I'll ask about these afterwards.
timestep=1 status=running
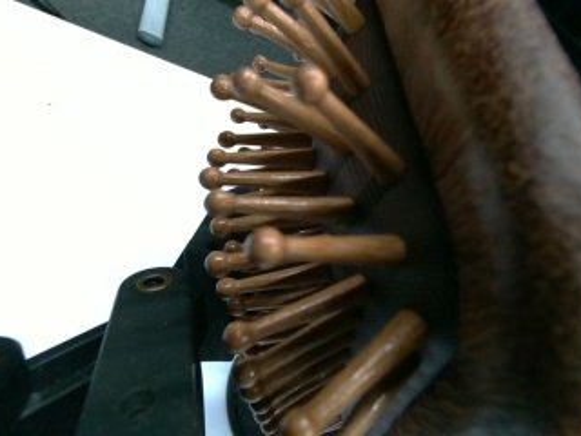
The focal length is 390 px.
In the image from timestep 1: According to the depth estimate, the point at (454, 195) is five centimetres from the camera.
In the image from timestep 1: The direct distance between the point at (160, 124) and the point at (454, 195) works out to twenty-six centimetres.
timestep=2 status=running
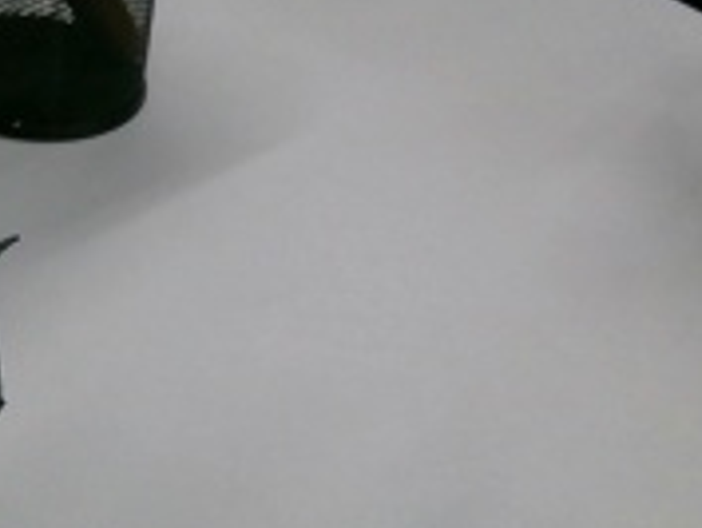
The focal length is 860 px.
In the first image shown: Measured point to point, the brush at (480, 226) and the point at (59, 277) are twenty centimetres apart.
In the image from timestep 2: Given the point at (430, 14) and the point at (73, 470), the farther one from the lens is the point at (430, 14).
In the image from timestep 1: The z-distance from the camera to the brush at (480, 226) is five centimetres.
